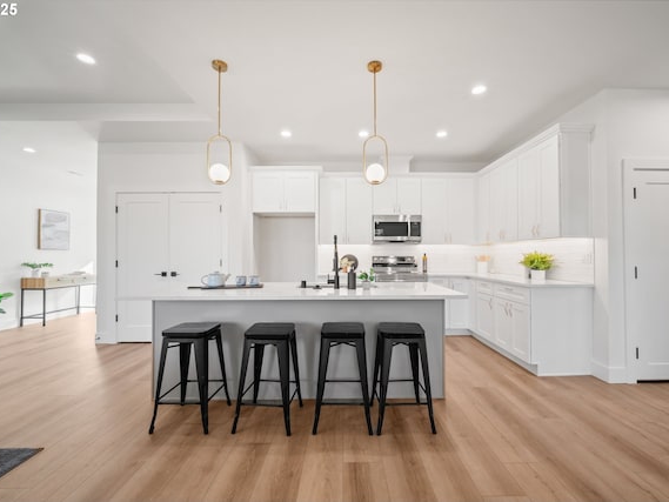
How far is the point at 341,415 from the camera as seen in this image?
2599 millimetres

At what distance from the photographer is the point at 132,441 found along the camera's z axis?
7.42ft

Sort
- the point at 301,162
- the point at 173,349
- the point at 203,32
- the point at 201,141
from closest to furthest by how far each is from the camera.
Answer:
the point at 203,32, the point at 173,349, the point at 201,141, the point at 301,162

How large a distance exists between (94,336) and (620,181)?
23.4ft

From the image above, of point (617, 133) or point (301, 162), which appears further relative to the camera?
point (301, 162)

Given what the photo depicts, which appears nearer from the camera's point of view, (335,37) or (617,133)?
(335,37)

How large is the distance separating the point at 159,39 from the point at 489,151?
466cm

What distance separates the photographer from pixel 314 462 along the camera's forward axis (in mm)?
1990

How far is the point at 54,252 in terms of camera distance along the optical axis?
6.78m

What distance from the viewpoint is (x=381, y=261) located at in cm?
543

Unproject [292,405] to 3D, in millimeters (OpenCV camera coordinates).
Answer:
(-347, 1274, 2770)

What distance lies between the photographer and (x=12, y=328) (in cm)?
583

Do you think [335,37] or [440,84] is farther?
[440,84]

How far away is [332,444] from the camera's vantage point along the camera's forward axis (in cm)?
217

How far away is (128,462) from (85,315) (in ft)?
21.6

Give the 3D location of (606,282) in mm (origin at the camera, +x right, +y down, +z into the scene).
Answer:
(2681, 313, 3250)

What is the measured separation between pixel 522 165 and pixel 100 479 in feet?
15.9

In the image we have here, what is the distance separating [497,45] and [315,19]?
4.66 feet

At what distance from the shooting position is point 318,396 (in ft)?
7.53

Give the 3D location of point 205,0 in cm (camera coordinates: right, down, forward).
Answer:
(-82, -160, 215)

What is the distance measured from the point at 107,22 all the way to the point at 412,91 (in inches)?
104

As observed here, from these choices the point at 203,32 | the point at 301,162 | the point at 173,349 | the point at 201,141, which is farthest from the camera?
the point at 301,162

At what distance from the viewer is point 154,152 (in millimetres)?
4793
